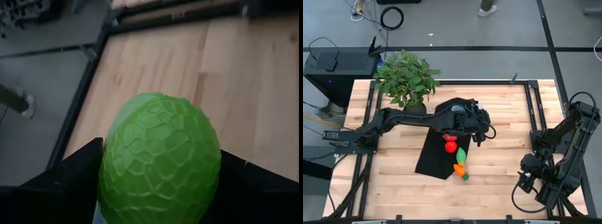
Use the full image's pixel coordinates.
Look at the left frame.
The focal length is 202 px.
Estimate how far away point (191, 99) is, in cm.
33.7
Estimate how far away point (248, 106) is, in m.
0.287
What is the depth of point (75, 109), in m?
0.456
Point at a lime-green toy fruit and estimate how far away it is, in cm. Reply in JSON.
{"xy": [159, 158], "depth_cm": 7.1}
